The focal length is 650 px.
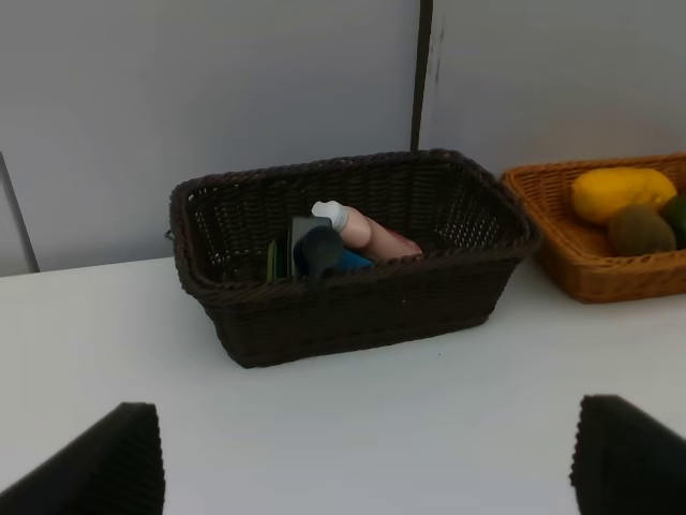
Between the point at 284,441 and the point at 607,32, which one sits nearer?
the point at 284,441

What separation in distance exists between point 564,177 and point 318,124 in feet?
0.949

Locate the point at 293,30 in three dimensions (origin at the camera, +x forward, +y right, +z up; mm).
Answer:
(623, -47, 216)

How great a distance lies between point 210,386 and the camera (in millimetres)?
547

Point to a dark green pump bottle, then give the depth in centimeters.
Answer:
[316,249], 50.0 centimeters

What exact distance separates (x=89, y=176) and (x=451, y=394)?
1.378 feet

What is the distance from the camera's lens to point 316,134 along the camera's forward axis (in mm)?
694

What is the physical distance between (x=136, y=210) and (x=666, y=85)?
1.953 ft

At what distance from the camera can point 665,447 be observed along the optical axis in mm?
93

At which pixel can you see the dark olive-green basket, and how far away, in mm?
(354, 312), 541 mm

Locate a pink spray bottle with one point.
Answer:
(371, 230)

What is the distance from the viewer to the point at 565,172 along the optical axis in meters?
0.749

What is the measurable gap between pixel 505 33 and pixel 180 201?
35.9 centimetres

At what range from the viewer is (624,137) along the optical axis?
29.84 inches

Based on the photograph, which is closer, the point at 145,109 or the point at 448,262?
the point at 448,262

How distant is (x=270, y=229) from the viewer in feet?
2.215

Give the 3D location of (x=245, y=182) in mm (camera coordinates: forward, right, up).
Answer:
(641, -95, 73)

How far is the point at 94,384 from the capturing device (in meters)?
0.554

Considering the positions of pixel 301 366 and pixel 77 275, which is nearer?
pixel 301 366

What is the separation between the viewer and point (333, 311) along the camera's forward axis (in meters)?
0.533
